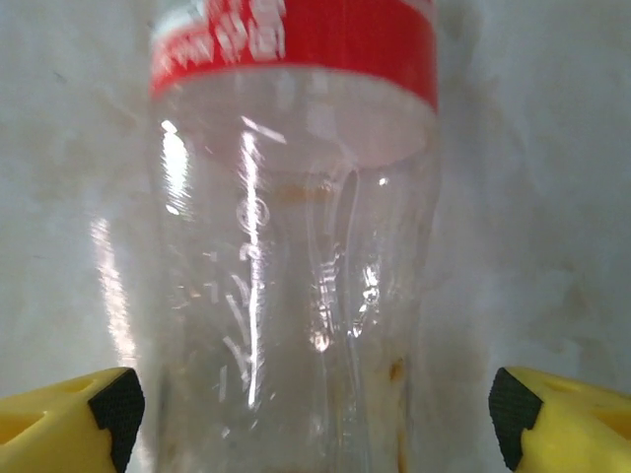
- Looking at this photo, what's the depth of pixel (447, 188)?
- About 11.8cm
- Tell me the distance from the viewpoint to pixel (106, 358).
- About 11.3cm
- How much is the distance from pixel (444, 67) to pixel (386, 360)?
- About 9.1cm
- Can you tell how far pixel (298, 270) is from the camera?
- About 10.3cm
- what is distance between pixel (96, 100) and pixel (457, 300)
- About 12.6cm
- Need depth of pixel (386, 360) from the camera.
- About 10.8cm
